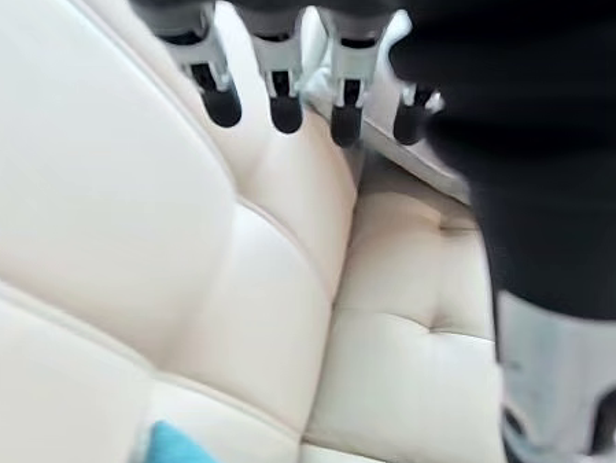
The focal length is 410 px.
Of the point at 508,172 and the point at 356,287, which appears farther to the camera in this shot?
the point at 356,287

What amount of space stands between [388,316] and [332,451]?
20.8 cm

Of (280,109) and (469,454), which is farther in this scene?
(469,454)

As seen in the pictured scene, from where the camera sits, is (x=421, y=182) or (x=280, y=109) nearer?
(x=280, y=109)

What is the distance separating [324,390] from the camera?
23.86 inches

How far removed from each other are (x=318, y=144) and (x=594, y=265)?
60.9 centimetres

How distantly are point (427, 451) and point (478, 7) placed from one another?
0.622m

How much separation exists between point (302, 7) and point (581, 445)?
90mm

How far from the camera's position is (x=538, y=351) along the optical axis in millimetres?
60

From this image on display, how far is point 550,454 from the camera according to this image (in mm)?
71

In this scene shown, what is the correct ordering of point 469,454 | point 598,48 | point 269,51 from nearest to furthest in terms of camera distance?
point 598,48
point 269,51
point 469,454

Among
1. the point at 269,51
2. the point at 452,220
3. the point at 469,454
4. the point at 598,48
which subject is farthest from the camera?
the point at 452,220

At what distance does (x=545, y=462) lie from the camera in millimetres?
73

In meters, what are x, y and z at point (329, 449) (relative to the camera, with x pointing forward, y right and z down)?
(0.567, 0.031, 0.291)

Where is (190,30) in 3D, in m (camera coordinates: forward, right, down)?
(0.120, -0.033, -0.057)

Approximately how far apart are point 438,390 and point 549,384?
597 millimetres

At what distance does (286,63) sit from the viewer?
0.155m

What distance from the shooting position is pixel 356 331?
650 millimetres

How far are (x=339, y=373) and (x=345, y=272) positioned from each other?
0.166 metres

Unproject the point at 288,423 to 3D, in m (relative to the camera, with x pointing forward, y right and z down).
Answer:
(0.529, -0.023, 0.238)

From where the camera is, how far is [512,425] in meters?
0.071

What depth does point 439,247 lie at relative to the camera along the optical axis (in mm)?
735

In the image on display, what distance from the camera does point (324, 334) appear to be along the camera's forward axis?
25.12 inches
